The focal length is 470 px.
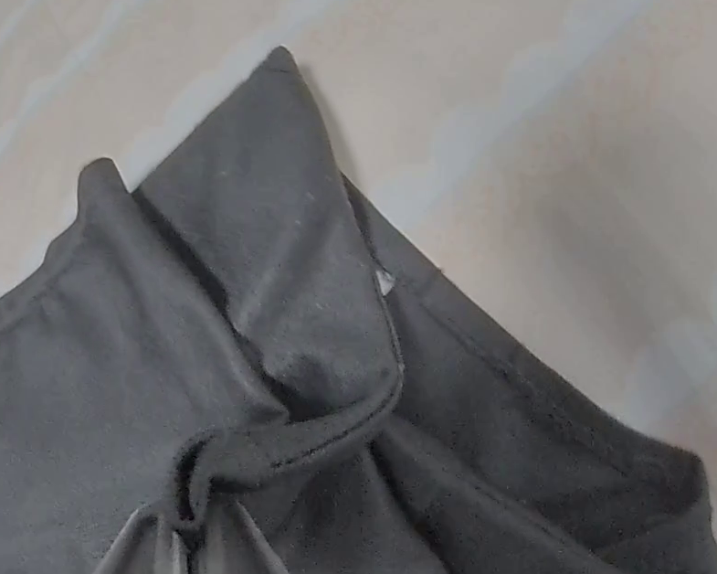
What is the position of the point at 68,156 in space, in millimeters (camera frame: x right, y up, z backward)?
(-112, 53, -159)

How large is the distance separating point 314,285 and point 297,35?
90 millimetres

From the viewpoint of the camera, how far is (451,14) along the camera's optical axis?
0.141m

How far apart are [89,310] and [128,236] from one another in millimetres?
30

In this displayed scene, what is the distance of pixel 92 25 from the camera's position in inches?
6.86

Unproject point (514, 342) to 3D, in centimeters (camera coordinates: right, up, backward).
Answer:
(3.8, -1.3, -11.9)

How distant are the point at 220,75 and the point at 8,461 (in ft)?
0.517

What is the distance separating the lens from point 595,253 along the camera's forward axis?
0.120 m

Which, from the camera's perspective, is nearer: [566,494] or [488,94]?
[566,494]

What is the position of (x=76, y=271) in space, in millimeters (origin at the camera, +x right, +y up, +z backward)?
(-93, 5, -139)

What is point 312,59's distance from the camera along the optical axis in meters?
0.147

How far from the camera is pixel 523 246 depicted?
12.4cm

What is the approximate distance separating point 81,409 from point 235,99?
0.110 meters

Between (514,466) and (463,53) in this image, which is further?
(463,53)

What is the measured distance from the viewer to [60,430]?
0.128 meters

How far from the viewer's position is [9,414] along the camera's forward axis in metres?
0.133

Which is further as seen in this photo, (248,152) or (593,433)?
(248,152)

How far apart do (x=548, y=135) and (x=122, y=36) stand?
0.167 metres

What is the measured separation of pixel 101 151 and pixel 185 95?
40mm

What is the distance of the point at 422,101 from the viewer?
0.449 ft

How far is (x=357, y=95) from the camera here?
14.1 cm
